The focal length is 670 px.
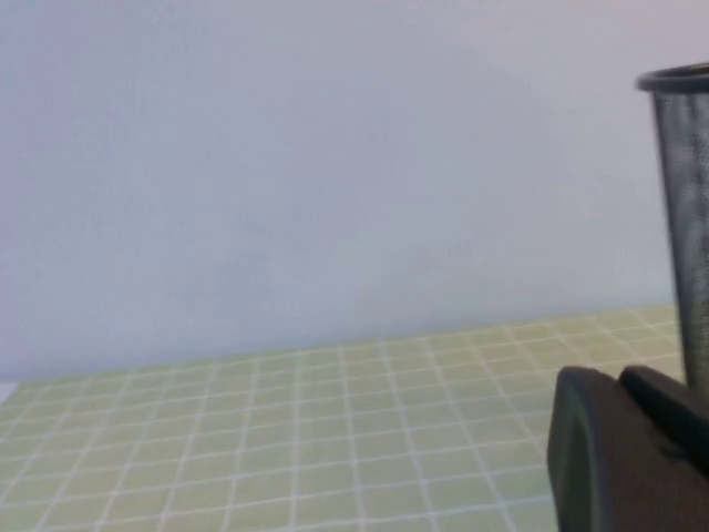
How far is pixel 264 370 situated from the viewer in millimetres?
765

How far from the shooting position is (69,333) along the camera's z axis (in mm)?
818

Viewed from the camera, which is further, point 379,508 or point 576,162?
point 576,162

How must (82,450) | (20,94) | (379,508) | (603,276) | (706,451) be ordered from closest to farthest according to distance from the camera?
(706,451) → (379,508) → (82,450) → (20,94) → (603,276)

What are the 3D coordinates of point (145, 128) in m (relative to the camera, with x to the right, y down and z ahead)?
(-0.225, -0.162, 0.741)

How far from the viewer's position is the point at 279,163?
0.755 metres

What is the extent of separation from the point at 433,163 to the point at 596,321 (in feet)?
0.850

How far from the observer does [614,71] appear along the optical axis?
2.398ft

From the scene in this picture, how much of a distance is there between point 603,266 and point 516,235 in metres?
0.111

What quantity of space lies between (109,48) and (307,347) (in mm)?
400

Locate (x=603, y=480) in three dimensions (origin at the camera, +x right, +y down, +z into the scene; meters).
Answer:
(0.027, 0.022, 0.073)

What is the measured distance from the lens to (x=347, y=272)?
795mm

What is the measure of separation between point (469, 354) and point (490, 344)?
3.4 cm

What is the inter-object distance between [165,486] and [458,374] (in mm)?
301

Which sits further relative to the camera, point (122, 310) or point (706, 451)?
point (122, 310)

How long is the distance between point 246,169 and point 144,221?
13.4cm

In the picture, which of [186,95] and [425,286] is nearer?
[186,95]

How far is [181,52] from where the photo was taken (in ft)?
2.352

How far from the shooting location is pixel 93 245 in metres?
0.783

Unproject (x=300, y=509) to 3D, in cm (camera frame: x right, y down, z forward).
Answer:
(-3.7, 17.4, 49.9)

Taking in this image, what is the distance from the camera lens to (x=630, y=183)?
0.767m

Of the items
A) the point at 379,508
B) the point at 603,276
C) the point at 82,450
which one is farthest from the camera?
the point at 603,276

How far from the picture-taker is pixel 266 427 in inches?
24.87
